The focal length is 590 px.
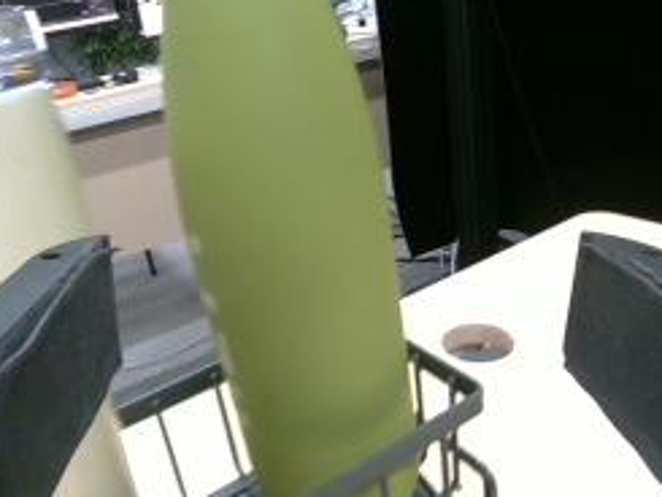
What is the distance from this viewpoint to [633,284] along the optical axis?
85mm

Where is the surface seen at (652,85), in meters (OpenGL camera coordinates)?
(0.619, 0.317, -1.151)

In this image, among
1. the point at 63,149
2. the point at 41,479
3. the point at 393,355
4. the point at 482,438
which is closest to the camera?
the point at 41,479

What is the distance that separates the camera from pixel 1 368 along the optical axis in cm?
6.4

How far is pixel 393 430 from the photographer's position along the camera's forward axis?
0.721 ft

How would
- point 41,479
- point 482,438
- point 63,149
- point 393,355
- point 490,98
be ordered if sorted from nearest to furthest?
point 41,479 → point 63,149 → point 393,355 → point 482,438 → point 490,98

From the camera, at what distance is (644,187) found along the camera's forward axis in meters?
1.254

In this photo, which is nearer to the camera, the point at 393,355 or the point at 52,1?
the point at 393,355

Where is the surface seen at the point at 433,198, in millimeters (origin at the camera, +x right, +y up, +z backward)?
(271, 135, -1585)

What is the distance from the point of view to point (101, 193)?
141.7cm

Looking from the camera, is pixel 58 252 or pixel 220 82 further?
pixel 220 82

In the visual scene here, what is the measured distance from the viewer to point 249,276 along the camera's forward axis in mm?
184

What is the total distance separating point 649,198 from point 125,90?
1.233 meters

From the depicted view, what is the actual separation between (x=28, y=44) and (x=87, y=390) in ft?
0.298

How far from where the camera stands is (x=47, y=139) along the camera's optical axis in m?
0.132

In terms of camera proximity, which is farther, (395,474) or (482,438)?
(482,438)

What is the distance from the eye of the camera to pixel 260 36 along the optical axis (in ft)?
0.525

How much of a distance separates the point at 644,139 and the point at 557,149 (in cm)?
19.7

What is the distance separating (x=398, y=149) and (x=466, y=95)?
219 millimetres

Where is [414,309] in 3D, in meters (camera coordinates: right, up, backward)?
(0.067, -0.049, -0.487)

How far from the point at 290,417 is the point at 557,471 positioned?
0.185 metres

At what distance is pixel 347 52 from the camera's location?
0.182m

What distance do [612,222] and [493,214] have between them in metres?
0.976
